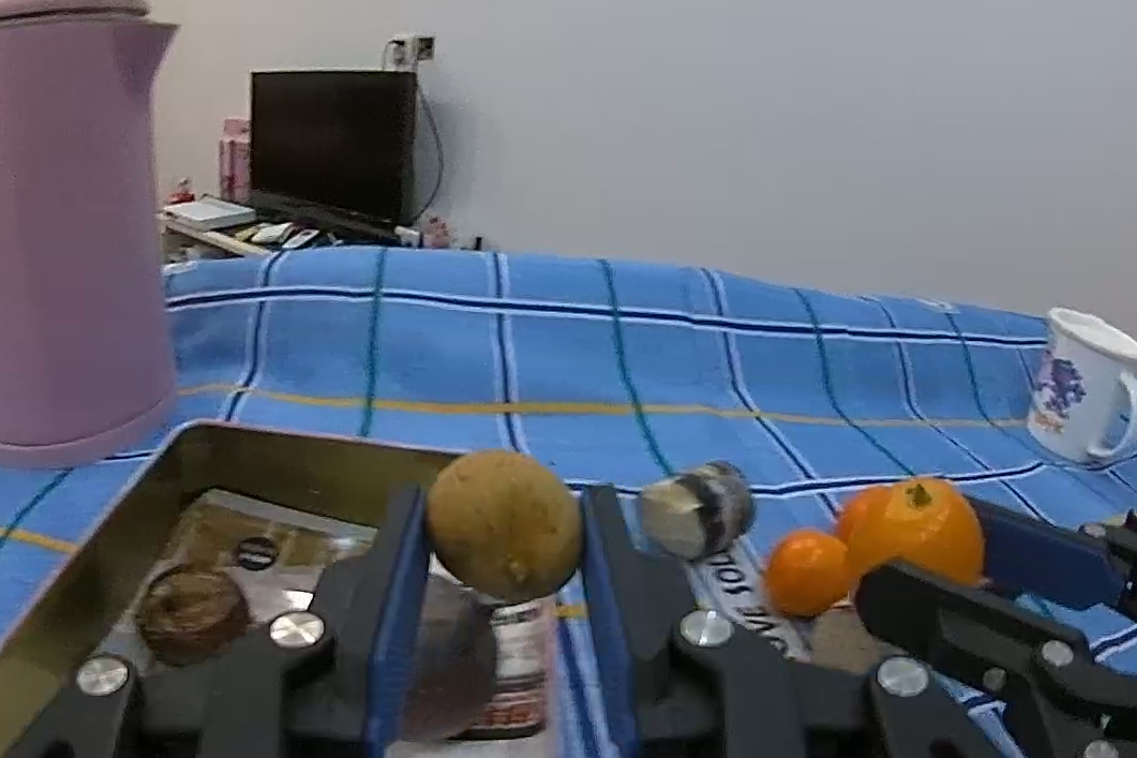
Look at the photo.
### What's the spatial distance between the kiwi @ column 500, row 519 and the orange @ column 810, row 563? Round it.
about 18 centimeters

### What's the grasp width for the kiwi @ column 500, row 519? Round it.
about 3 centimeters

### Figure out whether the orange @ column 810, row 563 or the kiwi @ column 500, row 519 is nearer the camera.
the kiwi

